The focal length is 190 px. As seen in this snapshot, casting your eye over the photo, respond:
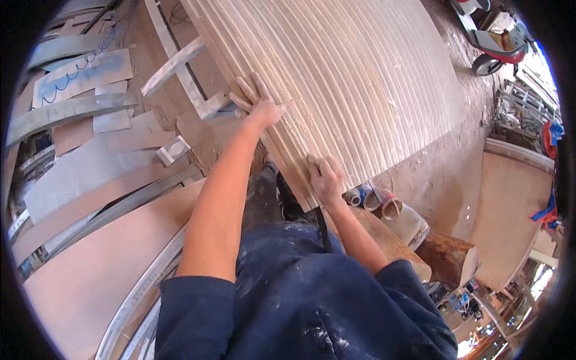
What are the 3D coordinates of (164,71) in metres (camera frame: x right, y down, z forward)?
(-0.373, -0.328, 0.388)

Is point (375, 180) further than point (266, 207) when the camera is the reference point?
Yes

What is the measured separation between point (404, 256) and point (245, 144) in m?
0.87

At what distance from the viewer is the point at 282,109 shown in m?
0.38

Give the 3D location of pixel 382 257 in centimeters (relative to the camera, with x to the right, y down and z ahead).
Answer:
(21.0, 16.9, 34.5)

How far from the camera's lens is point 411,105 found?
1.401 feet

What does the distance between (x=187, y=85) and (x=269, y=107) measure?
0.972 feet

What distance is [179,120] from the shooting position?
109.9 cm

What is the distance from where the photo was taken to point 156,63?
0.82 metres

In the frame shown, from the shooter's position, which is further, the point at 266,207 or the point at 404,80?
the point at 266,207

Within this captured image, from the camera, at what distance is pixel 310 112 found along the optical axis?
1.429 ft

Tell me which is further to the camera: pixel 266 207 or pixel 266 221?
pixel 266 207

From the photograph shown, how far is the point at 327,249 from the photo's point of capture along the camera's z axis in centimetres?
47.3

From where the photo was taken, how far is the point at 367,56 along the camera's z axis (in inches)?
14.80

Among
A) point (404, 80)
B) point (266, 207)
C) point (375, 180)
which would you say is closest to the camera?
point (404, 80)

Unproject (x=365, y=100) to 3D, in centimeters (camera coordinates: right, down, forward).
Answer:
(20.5, -21.4, 42.4)

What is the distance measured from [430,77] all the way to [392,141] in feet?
0.90

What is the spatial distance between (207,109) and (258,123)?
0.24 metres

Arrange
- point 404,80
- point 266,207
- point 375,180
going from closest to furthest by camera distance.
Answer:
point 404,80, point 266,207, point 375,180

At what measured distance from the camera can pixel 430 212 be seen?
143.3 centimetres

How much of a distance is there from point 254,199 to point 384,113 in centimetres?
49.4

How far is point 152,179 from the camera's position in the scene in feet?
3.15

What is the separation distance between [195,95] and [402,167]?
146.9cm
